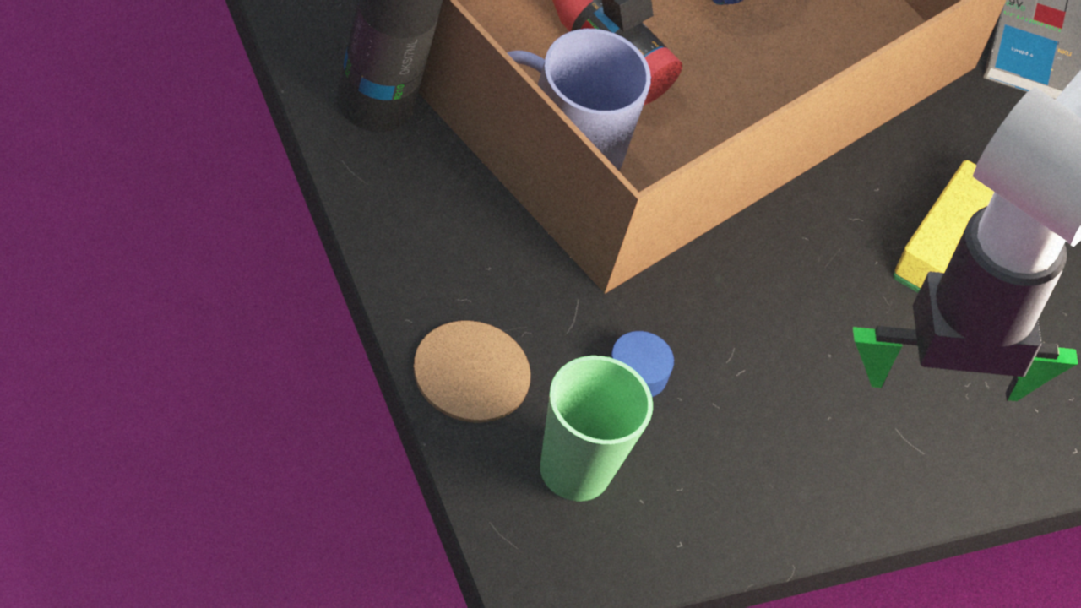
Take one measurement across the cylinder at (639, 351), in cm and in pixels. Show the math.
Actual size ~ 4.6 cm
Endpoints: (623, 336), (667, 378)
Size in the image = sqrt((667 - 623)**2 + (378 - 336)**2) = 61 px
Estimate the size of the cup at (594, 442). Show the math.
Actual size ~ 10.7 cm
Endpoints: (587, 499), (607, 357)
Size in the image = sqrt((607 - 587)**2 + (499 - 357)**2) = 143 px
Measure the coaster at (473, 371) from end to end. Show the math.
Actual size ~ 8.5 cm
Endpoints: (414, 371), (529, 371)
Size in the image = 529 - 414 = 115 px
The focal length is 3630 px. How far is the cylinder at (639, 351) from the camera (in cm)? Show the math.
Depth = focal length * actual size / size in the image = 3630 * 4.6 / 61 = 273.7 cm
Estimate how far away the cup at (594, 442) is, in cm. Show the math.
Depth = focal length * actual size / size in the image = 3630 * 10.7 / 143 = 271.6 cm
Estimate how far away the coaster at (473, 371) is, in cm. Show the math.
Depth = focal length * actual size / size in the image = 3630 * 8.5 / 115 = 268.3 cm
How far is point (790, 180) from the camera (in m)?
2.793
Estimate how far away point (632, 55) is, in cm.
271.5
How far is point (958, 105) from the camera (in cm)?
286.9
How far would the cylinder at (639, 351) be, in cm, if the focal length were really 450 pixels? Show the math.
Depth = focal length * actual size / size in the image = 450 * 4.6 / 61 = 33.9 cm
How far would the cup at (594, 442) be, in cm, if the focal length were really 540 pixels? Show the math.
Depth = focal length * actual size / size in the image = 540 * 10.7 / 143 = 40.4 cm
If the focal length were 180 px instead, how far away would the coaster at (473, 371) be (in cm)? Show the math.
Depth = focal length * actual size / size in the image = 180 * 8.5 / 115 = 13.3 cm
